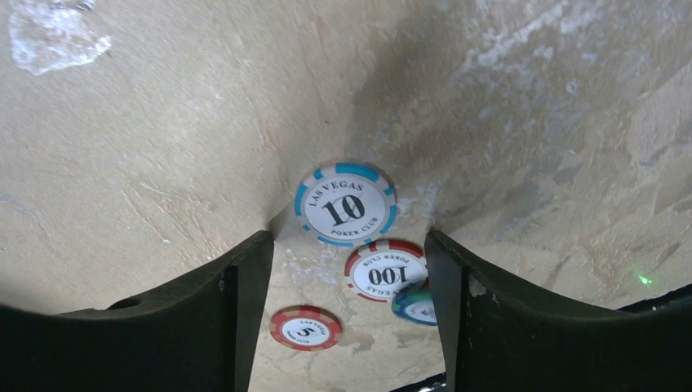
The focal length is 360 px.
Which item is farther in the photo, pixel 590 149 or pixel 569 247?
pixel 569 247

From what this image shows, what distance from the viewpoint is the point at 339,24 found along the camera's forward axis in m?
0.101

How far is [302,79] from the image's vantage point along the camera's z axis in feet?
0.366

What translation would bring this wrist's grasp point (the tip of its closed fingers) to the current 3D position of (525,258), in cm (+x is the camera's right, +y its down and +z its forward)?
(7.9, 1.0, 0.7)

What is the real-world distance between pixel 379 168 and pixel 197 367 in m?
0.085

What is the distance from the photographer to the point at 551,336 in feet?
0.183

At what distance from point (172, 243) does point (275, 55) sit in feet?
0.329

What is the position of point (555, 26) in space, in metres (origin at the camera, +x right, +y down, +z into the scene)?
(0.058, -0.050, 0.100)

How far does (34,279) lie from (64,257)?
29 millimetres

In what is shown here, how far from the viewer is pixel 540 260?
0.157 m

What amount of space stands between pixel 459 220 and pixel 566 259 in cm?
5.6

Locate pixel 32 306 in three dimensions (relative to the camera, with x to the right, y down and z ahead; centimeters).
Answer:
(-17.6, 5.8, 19.3)

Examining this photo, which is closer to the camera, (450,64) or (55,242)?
(450,64)

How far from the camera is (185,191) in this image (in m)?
0.140

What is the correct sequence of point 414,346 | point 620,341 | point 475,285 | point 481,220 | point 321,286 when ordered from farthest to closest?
point 414,346 > point 321,286 > point 481,220 > point 475,285 > point 620,341

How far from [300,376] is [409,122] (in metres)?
0.189

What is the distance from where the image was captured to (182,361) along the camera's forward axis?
70 millimetres

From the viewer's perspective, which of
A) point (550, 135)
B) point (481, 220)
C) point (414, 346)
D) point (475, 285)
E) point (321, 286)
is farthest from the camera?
point (414, 346)

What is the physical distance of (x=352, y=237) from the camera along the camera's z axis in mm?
151

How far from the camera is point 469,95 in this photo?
4.44 inches

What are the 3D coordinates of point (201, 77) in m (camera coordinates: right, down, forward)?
(-0.048, -0.040, 0.112)

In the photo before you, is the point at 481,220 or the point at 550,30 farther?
the point at 481,220

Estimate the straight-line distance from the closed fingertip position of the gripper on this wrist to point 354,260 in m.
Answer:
0.015

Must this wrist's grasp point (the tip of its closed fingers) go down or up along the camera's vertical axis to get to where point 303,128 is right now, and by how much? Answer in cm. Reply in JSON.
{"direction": "up", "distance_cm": 4.0}

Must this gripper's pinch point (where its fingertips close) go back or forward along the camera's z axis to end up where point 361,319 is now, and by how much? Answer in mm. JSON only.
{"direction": "forward", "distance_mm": 40}

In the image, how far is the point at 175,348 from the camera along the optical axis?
68 mm

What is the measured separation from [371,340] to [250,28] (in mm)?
169
